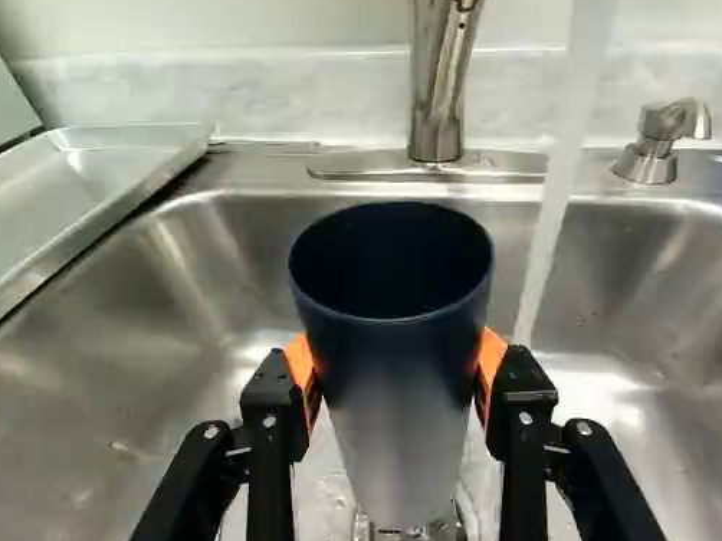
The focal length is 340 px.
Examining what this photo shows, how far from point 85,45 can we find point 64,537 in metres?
0.513

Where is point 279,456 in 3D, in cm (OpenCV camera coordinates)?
(-2.6, 6.0, 11.3)

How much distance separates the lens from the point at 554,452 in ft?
0.355

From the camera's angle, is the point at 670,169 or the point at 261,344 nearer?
the point at 670,169

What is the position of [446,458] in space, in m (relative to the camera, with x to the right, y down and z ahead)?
(0.037, 0.080, 0.142)

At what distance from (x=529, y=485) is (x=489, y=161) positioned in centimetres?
28.9

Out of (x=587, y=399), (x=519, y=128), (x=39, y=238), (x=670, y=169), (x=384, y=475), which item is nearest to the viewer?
(x=384, y=475)

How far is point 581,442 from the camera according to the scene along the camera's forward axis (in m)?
0.106

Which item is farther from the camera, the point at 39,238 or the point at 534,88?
the point at 534,88

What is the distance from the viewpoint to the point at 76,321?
0.891 ft

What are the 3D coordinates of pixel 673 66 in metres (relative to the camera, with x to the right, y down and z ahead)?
(0.309, -0.202, 0.304)

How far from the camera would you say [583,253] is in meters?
0.300

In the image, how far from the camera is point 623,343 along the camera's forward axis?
0.327m

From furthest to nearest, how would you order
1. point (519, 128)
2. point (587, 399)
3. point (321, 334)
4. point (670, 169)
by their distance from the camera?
1. point (519, 128)
2. point (587, 399)
3. point (670, 169)
4. point (321, 334)

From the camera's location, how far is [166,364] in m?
0.351

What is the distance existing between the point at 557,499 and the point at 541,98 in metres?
0.394

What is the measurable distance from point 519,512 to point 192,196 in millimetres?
361

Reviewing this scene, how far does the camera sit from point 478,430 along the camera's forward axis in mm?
343

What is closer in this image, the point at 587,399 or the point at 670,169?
the point at 670,169

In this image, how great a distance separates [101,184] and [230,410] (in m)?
0.271

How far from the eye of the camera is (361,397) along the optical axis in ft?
0.380

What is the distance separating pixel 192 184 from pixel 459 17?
0.945 feet

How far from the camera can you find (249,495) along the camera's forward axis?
0.102m
